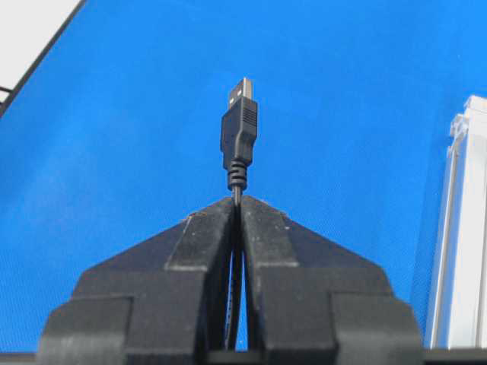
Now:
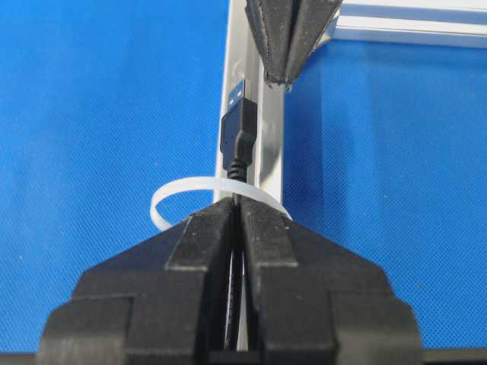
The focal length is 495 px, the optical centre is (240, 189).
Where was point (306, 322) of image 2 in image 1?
on the gripper
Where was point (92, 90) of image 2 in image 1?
[314, 188]
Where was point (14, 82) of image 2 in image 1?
hidden
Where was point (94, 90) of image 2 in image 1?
[316, 189]
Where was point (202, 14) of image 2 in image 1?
[421, 133]
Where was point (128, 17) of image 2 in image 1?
[351, 121]
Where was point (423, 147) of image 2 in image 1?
out of view
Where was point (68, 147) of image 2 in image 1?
hidden
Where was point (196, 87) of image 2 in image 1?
[412, 208]
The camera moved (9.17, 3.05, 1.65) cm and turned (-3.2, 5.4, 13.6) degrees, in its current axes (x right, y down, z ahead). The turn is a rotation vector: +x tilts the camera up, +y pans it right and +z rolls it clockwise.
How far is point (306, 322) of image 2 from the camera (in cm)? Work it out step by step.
In image 1: it moves with the camera, so can't triangulate
Depth ≈ 7.9 cm
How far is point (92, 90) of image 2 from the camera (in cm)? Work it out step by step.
In image 1: (314, 188)
Lens distortion: small
Corrected for the turn = (314, 188) rotated by (3.2, -5.4, -13.6) degrees = (262, 149)
Parallax in x = 262 − 92 = 170 px
Pixels from centre = 262 − 240 = 22 px
Depth = (focal length × move right − pixels from centre × move ahead) ÷ parallax = (495 × 9.17 − 22 × 1.65) ÷ 170 = (4539.15 − 36.3) ÷ 170 = 4502.85 ÷ 170 = 26.5 cm
